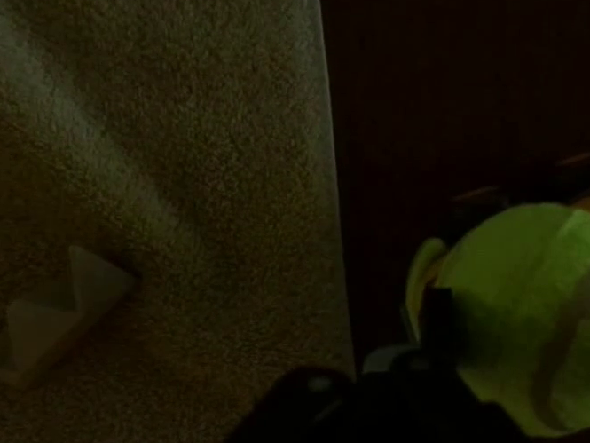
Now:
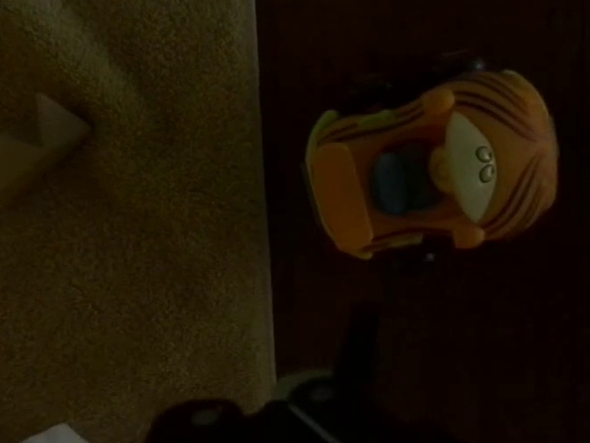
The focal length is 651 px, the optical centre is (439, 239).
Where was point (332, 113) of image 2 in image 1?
[436, 242]
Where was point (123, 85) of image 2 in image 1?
[175, 224]
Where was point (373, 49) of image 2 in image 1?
[475, 157]
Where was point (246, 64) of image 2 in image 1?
[323, 187]
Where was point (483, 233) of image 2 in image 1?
out of view
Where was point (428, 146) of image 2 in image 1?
hidden
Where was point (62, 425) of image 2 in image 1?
out of view
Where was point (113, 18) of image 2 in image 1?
[162, 144]
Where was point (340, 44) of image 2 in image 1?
[435, 154]
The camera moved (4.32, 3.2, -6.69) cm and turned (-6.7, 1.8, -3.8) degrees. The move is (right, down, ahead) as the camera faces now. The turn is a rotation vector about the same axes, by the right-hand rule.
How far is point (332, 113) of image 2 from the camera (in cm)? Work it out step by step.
Match in image 1: (436, 242)
Lens distortion: small
Without the rotation = (436, 242) rotated by (6.7, -1.8, 3.8) degrees = (418, 165)
Shift in x = 418 - 332 = 86 px
Pixels from centre = 418 - 439 = -21 px
Depth = (focal length * move right - pixels from centre * move ahead) / shift = (651 * 4.32 - (-21) * (-6.69)) / 86 = (2812.32 - 140.49) / 86 = 2671.83 / 86 = 31.1 cm
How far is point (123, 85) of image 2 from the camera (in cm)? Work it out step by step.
Match in image 1: (175, 224)
Lens distortion: small
Without the rotation = (175, 224) rotated by (6.7, -1.8, 3.8) degrees = (152, 128)
Shift in y = 128 - 85 = 43 px
Pixels from centre = 128 - 239 = -111 px
Depth = (focal length * move down - pixels from centre * move ahead) / shift = (651 * 3.2 - (-111) * (-6.69)) / 43 = (2083.2 - 742.59) / 43 = 1340.61 / 43 = 31.2 cm
